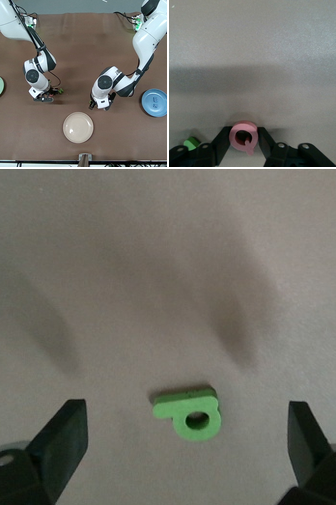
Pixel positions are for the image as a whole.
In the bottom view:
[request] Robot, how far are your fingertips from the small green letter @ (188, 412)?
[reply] 13 millimeters
